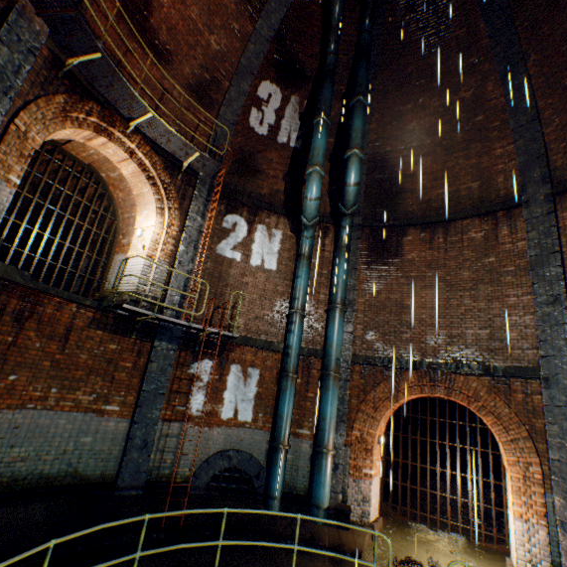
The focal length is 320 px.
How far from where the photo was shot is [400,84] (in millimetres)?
11896

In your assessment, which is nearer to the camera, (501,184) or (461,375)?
(461,375)

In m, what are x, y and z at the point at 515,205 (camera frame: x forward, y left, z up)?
(9.69, -6.90, 2.32)

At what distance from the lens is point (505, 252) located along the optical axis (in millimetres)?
9524

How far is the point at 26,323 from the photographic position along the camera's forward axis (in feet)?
21.5

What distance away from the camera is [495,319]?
29.9 feet

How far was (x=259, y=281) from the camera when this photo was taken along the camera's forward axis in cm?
1093

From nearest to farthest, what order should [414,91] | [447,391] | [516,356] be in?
[516,356] → [447,391] → [414,91]

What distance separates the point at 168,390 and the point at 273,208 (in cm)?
714

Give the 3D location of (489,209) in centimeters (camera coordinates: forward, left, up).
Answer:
(1019, -643, 232)

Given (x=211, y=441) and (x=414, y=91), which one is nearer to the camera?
(x=211, y=441)

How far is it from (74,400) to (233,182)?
27.0ft

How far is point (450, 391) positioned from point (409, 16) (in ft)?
40.4

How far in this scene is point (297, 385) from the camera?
10.1 m

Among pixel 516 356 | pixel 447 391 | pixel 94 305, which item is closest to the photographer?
pixel 94 305

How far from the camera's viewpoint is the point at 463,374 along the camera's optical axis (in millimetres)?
9090

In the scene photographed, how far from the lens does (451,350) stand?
31.1 ft

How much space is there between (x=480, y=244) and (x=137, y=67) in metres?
11.4

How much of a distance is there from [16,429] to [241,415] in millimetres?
5400

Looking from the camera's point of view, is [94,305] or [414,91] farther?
[414,91]

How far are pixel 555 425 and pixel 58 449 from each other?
1125cm

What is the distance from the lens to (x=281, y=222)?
11842 mm

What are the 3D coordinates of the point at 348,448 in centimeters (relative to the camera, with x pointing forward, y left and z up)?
(945, -192, -493)
